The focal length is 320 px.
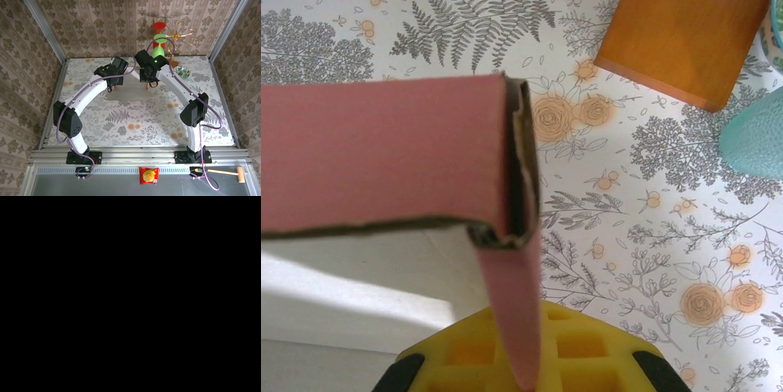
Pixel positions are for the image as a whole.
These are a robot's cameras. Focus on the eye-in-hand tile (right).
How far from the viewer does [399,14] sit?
0.300m

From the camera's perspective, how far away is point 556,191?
295 mm

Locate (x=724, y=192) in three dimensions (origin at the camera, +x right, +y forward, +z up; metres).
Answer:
(0.184, 0.290, 0.003)

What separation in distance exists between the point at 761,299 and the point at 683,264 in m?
0.078

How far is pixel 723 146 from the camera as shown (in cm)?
28.2

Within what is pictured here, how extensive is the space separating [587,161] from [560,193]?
39mm

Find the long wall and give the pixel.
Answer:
(384,147)

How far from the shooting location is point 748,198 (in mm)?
290

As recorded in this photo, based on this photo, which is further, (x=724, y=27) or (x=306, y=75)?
(x=306, y=75)

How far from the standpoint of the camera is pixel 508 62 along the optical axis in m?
0.297

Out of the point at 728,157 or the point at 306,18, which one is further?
the point at 306,18

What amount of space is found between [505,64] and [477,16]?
2.07 inches

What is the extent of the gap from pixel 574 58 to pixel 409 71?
0.513 feet

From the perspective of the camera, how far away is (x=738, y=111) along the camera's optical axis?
29.0cm

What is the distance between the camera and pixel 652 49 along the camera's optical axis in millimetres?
276

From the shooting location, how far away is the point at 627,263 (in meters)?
0.293

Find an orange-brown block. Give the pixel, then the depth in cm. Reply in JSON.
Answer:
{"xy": [685, 45], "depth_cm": 27.5}

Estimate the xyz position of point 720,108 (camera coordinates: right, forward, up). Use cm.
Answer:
(17.3, 27.8, 7.6)
